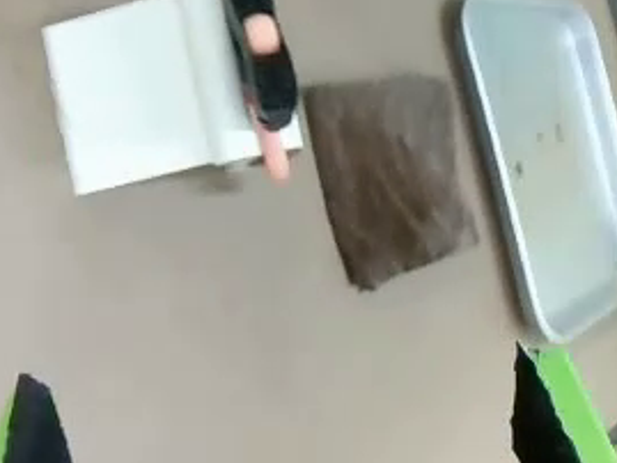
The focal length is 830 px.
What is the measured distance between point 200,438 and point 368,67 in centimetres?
34.5

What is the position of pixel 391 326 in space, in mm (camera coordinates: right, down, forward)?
(66, 76, 657)

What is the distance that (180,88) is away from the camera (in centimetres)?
45.9

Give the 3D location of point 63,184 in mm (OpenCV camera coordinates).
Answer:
(-143, -26, 467)

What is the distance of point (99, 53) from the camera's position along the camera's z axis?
465 millimetres

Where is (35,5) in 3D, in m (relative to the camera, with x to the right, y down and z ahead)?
(-0.164, -0.134, 0.466)

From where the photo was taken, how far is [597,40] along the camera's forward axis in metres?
1.061

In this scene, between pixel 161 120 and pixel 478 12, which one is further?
pixel 478 12

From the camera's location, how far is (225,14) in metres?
0.446

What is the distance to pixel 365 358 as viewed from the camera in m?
0.631

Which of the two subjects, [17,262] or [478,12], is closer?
[17,262]

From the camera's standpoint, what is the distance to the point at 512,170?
828mm

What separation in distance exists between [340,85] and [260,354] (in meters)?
0.220

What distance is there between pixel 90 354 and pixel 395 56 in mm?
397

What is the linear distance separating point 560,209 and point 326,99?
385 mm

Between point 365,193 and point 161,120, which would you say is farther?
point 365,193

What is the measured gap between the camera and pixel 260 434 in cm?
54.5

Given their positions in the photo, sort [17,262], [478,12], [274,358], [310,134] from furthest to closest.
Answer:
[478,12] → [310,134] → [274,358] → [17,262]

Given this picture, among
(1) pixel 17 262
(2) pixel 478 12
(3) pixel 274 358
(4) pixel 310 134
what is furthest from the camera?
(2) pixel 478 12

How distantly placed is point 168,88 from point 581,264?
60.7 cm

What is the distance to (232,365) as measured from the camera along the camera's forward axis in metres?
0.537

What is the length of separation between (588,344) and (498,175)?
0.246 metres

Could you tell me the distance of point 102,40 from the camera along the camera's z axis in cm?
46.5
